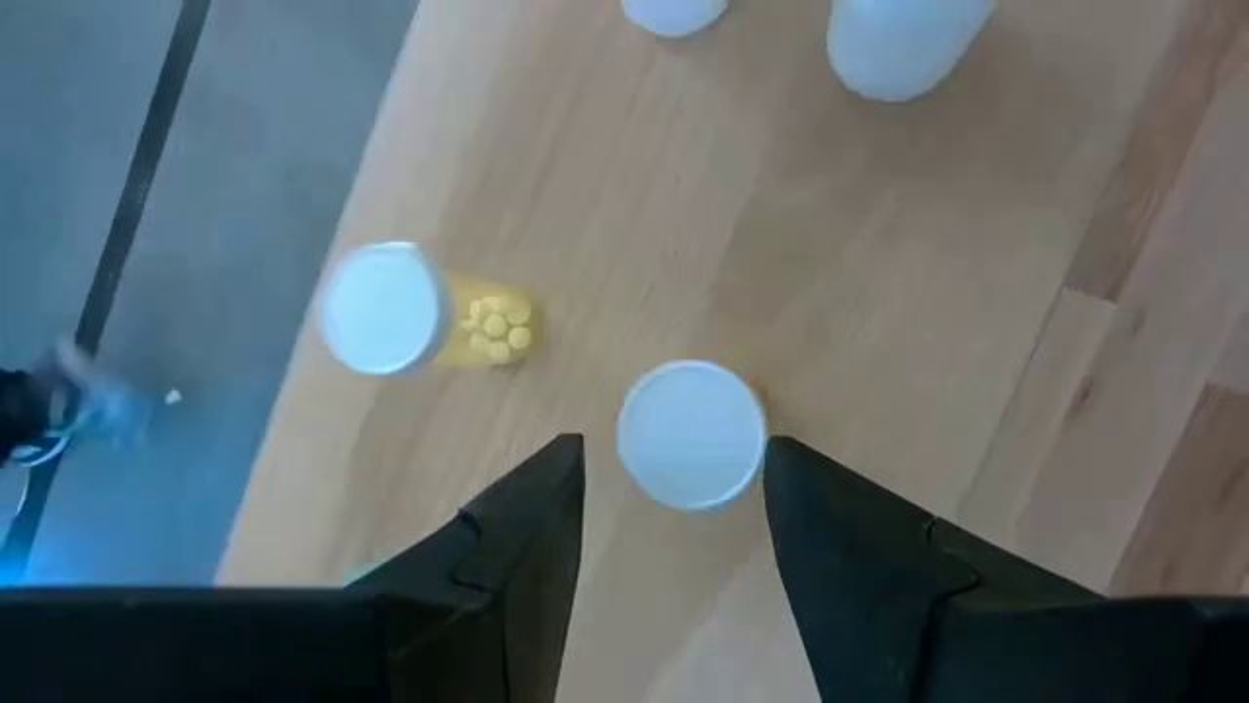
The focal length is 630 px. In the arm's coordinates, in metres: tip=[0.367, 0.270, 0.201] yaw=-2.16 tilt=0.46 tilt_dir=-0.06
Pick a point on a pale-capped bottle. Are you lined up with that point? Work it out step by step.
Pale-capped bottle: at (693, 434)
Spot straight below the gripper: (689, 464)
Offset right in the image ≈ 0.000 m
Offset up in the image ≈ 0.005 m
Image right, in the arm's axes = (cos(yaw), sin(yaw)) = (cos(-2.16), sin(-2.16)) = (-0.556, -0.831)
Image up, in the arm's axes = (-sin(yaw), cos(yaw)) = (0.831, -0.556)
Move = offset right × image right + offset up × image up = 0.000 × (-0.556, -0.831) + 0.005 × (0.831, -0.556) = (0.004, -0.003) m
New position = tip + move = (0.367, 0.270) + (0.004, -0.003) = (0.371, 0.267) m
Distance to move = √(0.004² + (-0.003)²) = 0.005 m
Lined up (within 0.02 m)? 0.005 < 0.02, so yes
